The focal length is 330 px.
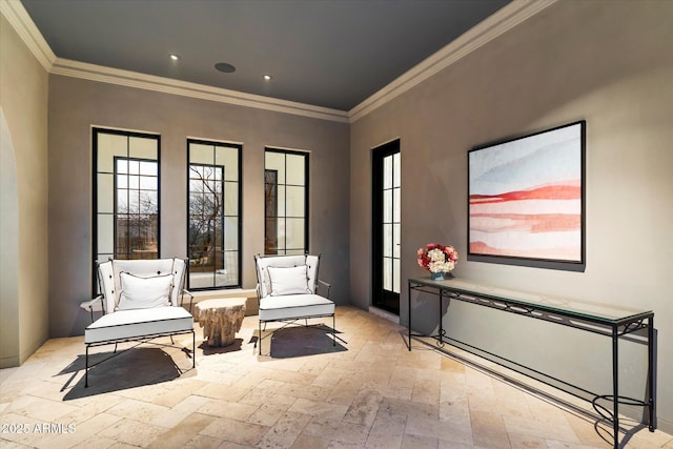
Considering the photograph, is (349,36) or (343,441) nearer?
(343,441)

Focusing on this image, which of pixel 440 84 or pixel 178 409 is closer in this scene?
pixel 178 409

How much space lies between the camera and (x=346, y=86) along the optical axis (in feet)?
14.9

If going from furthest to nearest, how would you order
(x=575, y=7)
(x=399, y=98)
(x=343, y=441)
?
(x=399, y=98)
(x=575, y=7)
(x=343, y=441)

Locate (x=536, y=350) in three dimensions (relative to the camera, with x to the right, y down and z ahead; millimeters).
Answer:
(1650, 1039, 2752)

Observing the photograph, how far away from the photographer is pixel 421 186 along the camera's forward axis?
404 centimetres

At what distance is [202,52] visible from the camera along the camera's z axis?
3.64 meters

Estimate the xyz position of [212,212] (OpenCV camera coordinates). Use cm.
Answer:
(-177, -17, 479)

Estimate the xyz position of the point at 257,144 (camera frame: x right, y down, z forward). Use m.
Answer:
(-1.18, -1.19, 4.96)

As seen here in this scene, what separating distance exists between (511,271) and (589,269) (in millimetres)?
619

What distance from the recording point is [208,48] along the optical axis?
11.7ft

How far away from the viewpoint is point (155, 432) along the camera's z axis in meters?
2.12

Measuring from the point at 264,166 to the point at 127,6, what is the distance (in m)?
2.47

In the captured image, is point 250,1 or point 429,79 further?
point 429,79

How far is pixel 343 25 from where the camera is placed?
3.17 metres

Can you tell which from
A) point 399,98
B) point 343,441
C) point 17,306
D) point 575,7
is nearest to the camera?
point 343,441

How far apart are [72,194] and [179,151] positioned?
4.29ft

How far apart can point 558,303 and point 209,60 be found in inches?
163

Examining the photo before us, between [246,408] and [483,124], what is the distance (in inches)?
126

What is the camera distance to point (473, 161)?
3293mm

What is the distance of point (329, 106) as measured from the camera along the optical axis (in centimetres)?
531

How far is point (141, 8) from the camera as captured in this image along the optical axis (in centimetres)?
295

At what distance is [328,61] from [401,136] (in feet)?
4.27
